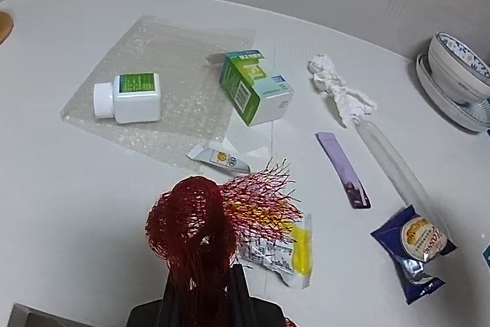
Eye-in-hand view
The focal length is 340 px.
If a bug swapped left and right in a detector, which object would it wrongly call the right one, the crumpled tissue or the white bottle seen at <129, 96>? The white bottle
If a vertical line is drawn on the image halfway between the yellow wrapper and the blue packet seen at <415, 244>, is the yellow wrapper to its right or left? Left
Would it be a mistake to describe the purple sachet seen at <344, 170> as being to the left of the white bottle seen at <129, 96> in this photo? Yes
Turn this picture upside down. Is the yellow wrapper then on the left or right of the blue packet seen at <415, 244>? Right
Which half of a mirrored copy of this photo contains the crumpled tissue, right or left? Left
Suppose a lens blur is added that grows stronger with distance from the camera. Which of the yellow wrapper or the crumpled tissue would be more blurred? The crumpled tissue
